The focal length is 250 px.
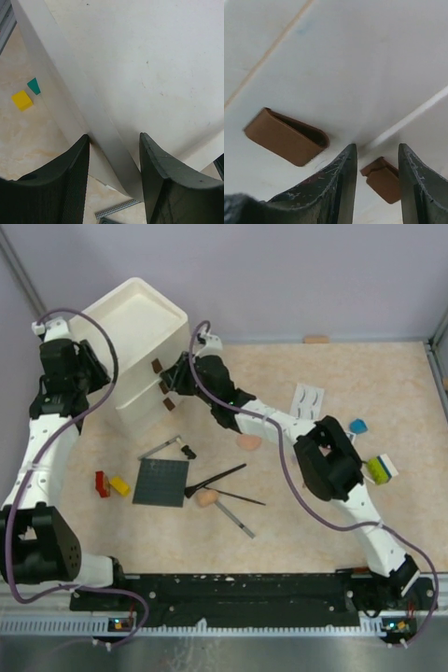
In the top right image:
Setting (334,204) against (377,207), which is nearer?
(334,204)

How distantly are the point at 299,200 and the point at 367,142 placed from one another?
0.261 feet

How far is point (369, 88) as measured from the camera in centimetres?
11.4

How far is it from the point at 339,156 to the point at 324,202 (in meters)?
0.050

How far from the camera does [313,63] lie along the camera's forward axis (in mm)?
102

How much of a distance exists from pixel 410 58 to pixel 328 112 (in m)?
0.047

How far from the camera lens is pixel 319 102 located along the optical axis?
118mm

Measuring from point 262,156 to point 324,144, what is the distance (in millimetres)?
36

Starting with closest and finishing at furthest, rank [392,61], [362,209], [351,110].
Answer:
[392,61] < [351,110] < [362,209]

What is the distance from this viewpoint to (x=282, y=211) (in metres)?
0.044

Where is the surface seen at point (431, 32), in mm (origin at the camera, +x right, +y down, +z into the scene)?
(38, -32, 94)

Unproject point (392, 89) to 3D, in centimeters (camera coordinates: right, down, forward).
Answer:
(2.7, -1.1, 11.5)

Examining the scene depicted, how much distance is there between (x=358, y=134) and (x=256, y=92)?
0.058 m

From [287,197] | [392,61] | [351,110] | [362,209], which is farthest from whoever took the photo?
[362,209]

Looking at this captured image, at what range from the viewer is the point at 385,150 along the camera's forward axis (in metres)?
0.151

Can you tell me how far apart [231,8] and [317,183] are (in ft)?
0.208

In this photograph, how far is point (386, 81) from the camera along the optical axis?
11.1 cm

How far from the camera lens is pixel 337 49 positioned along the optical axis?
9.8 cm

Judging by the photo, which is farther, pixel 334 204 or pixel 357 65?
pixel 357 65

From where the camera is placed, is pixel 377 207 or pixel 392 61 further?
pixel 377 207

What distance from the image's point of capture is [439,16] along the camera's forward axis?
0.090m

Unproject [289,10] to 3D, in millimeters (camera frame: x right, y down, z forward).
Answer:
(-15, -33, 86)

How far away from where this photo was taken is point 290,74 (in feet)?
0.343
